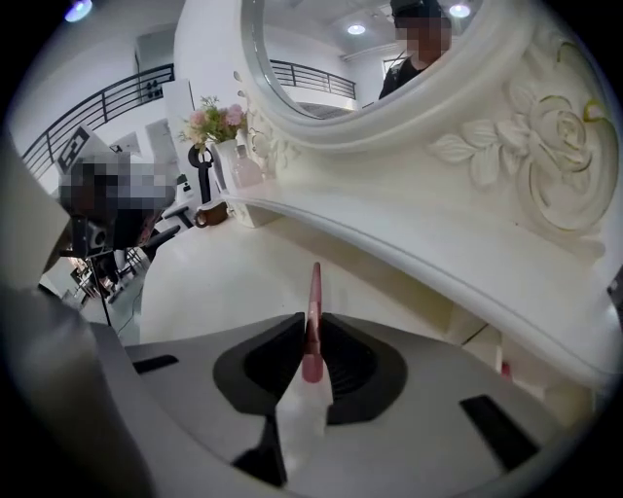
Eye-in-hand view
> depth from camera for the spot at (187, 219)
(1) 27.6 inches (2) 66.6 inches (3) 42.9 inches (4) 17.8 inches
3
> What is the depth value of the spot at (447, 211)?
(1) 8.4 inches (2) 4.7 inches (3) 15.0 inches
2
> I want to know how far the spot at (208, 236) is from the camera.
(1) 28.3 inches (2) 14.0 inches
2
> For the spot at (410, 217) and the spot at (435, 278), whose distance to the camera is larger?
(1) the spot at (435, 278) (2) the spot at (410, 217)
2
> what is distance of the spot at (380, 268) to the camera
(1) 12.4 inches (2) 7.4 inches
2
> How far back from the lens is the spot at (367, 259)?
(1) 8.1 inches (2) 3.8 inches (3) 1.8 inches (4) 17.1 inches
1
